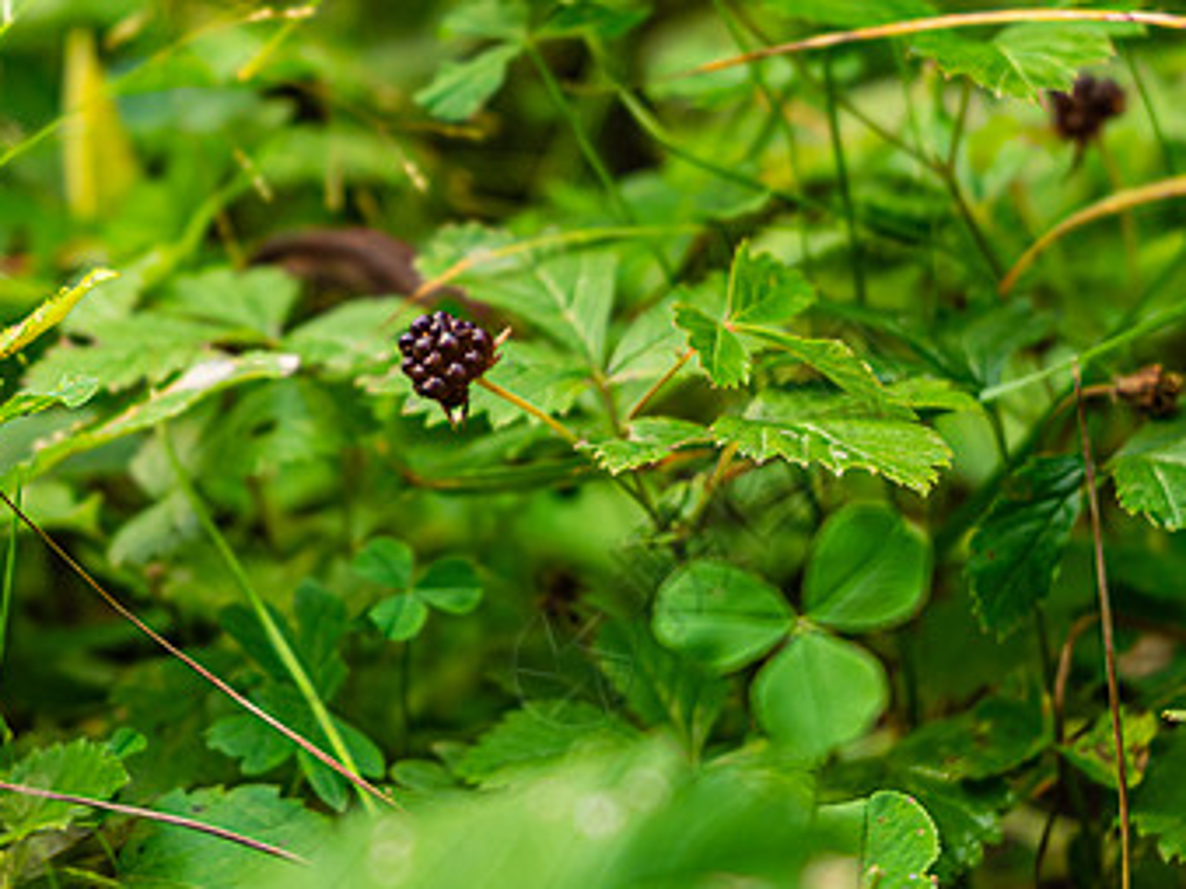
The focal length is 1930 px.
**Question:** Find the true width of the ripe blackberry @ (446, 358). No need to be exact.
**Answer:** Approx. 1 cm

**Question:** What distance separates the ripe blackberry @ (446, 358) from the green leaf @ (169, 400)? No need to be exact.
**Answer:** Approx. 5 cm

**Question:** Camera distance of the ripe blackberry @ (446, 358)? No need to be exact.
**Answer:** Approx. 25 cm

